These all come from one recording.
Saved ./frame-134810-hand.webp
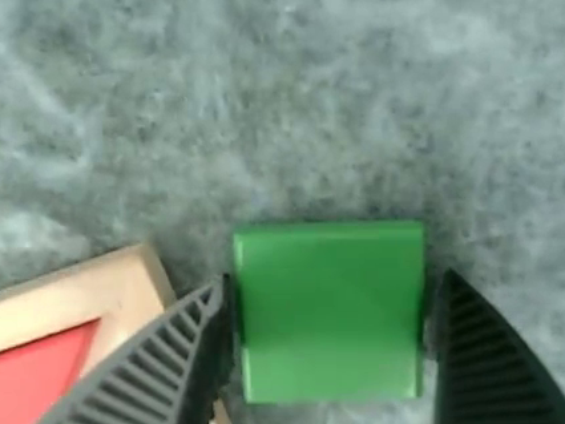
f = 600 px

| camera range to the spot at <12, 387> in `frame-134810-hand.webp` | 0.12 m |
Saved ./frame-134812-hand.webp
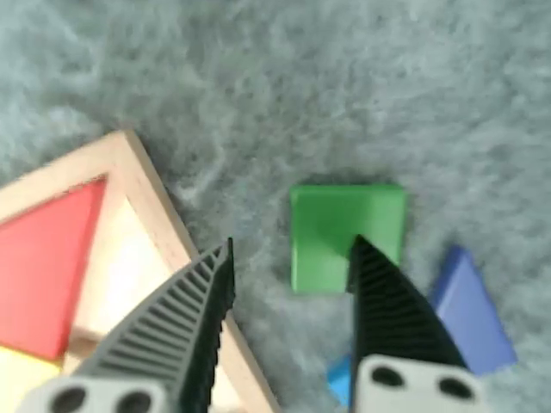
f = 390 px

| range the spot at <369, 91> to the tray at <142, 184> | 0.07 m |
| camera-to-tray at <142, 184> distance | 0.12 m |
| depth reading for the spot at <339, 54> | 0.12 m |
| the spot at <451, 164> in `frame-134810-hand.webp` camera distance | 0.11 m |
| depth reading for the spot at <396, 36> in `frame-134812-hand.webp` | 0.12 m |
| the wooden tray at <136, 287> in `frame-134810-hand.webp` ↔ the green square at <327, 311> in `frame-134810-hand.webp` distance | 0.04 m |
